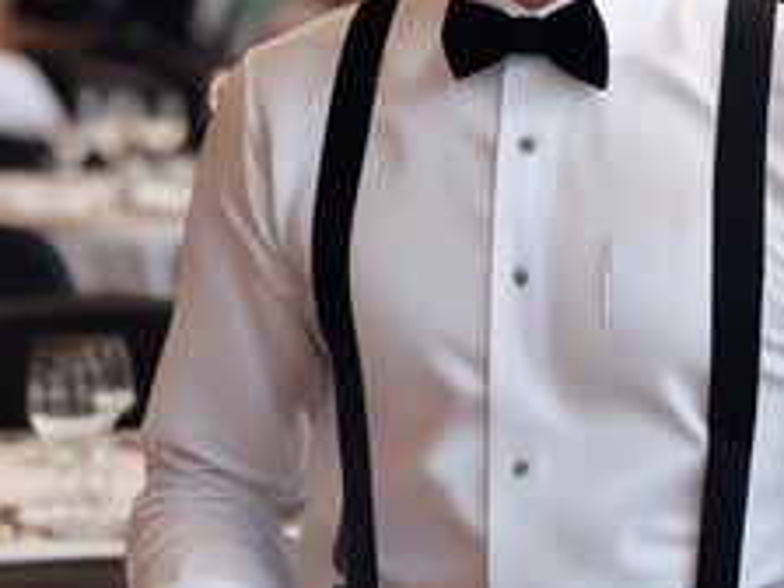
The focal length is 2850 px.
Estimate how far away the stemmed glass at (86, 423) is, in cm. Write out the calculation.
Endpoints: (82, 337), (78, 534)
Actual size: about 25.4 cm
Size in the image = sqrt((82 - 78)^2 + (534 - 337)^2) = 197 px
Depth = focal length * actual size / size in the image = 2850 * 25.4 / 197 = 367.5 cm
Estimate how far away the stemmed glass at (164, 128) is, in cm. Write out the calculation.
Endpoints: (165, 91), (165, 157)
Actual size: about 18.4 cm
Size in the image = 157 - 91 = 66 px
Depth = focal length * actual size / size in the image = 2850 * 18.4 / 66 = 794.5 cm
